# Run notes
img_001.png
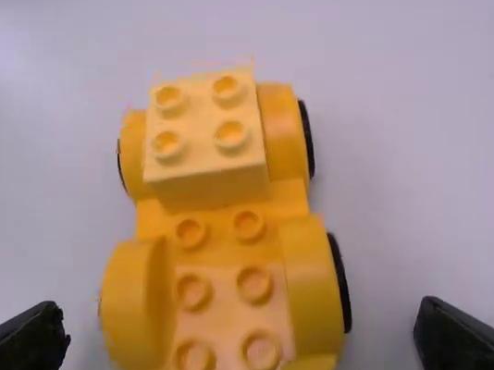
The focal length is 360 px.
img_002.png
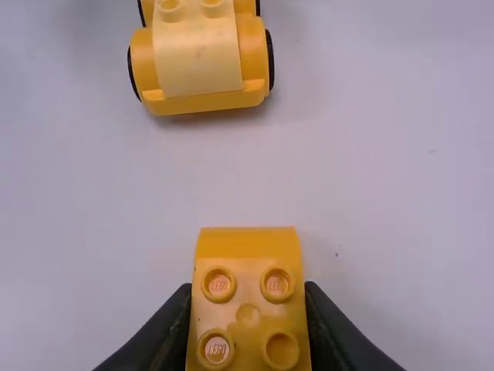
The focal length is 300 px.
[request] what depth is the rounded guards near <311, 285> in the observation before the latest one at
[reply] 7.6 centimeters.
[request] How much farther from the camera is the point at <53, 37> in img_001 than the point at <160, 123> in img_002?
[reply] 4.4 centimeters.
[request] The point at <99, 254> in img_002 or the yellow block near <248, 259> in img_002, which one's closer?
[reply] The yellow block near <248, 259> in img_002.
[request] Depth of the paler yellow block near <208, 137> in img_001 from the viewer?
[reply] 9.1 centimeters.
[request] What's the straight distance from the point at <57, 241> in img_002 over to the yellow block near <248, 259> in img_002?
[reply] 8.1 centimeters.
